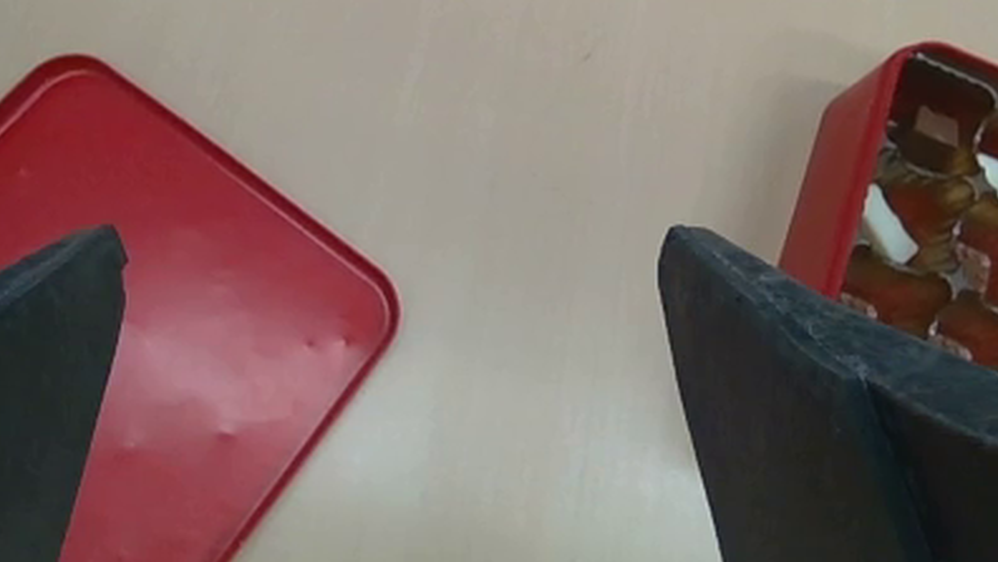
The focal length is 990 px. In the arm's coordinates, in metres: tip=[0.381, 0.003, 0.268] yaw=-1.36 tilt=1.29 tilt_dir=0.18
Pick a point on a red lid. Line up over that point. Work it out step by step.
Red lid: at (258, 318)
Where the gripper would land: (355, 431)
Error right in the image ≈ -0.040 m
Error up in the image ≈ 0.043 m
Image right, in the arm's axes = (cos(yaw), sin(yaw)) = (cos(-1.36), sin(-1.36)) = (0.209, -0.978)
Image up, in the arm's axes = (-sin(yaw), cos(yaw)) = (0.978, 0.209)
Move = error right × image right + error up × image up = -0.040 × (0.209, -0.978) + 0.043 × (0.978, 0.209) = (0.034, 0.048) m
Target = tip + move = (0.381, 0.003) + (0.034, 0.048) = (0.415, 0.051) m
Length of the move = √(0.034² + 0.048²) = 0.059 m
Lined up already (within 0.02 m)? 0.059 ≥ 0.02, so no
